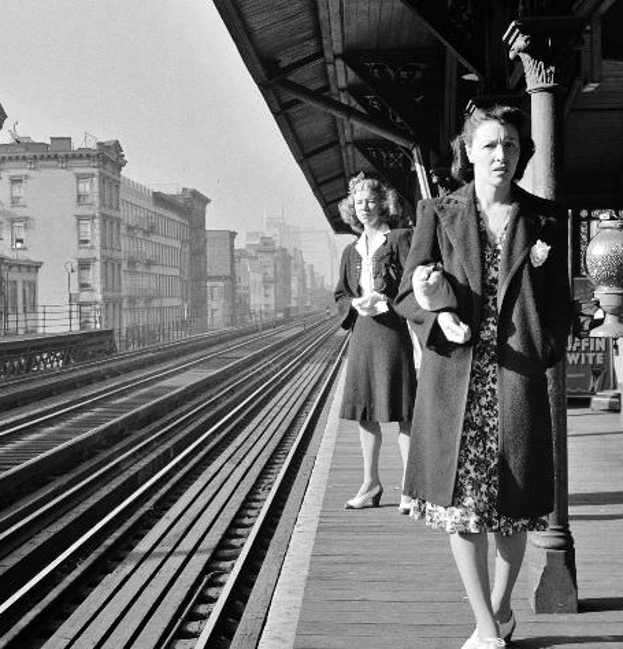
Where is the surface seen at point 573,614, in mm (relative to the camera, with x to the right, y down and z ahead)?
(1033, 1143, 4375)

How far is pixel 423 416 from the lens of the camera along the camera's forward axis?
12.1 ft

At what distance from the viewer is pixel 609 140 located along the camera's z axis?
10.9m

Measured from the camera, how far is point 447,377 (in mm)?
3637

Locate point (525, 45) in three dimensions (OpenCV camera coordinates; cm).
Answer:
(85, -110, 430)

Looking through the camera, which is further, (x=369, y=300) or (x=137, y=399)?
(x=137, y=399)

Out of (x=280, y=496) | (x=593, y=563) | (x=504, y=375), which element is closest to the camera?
(x=504, y=375)

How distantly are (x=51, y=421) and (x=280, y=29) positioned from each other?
11.0 meters

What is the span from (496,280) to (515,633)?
141 centimetres

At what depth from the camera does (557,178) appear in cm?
432

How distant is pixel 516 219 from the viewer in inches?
142

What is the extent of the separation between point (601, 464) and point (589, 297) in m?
3.19

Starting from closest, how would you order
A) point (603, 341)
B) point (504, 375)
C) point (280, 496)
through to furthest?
point (504, 375)
point (280, 496)
point (603, 341)

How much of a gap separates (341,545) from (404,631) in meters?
1.61

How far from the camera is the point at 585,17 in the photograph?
428 centimetres

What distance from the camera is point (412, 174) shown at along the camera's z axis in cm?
1577

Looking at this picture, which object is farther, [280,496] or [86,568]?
[280,496]

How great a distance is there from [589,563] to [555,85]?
2.28m

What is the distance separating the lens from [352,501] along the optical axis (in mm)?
6941

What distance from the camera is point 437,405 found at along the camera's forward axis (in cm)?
364

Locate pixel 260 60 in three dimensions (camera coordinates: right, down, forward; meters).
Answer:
(-0.44, -2.31, 9.45)

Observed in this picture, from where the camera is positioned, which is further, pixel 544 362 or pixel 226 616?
pixel 226 616

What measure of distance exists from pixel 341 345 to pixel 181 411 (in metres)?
25.7
